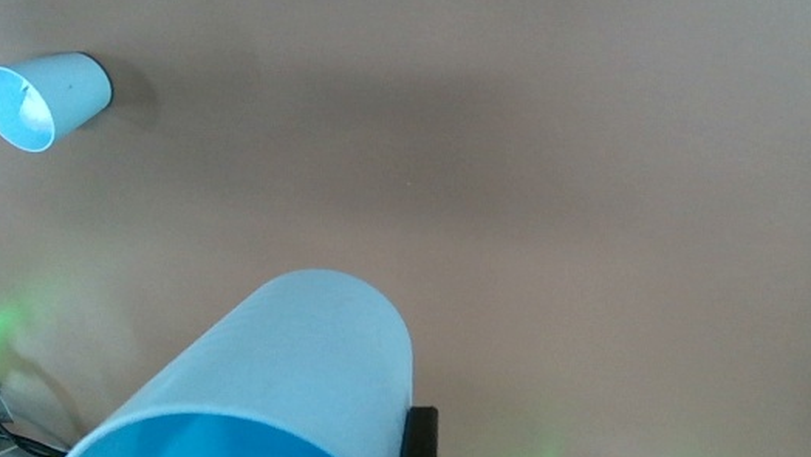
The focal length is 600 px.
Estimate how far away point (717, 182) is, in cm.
45.5
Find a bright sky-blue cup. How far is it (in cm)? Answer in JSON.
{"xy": [41, 98], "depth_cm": 48.1}
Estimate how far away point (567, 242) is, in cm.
52.2
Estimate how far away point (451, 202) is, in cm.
53.5
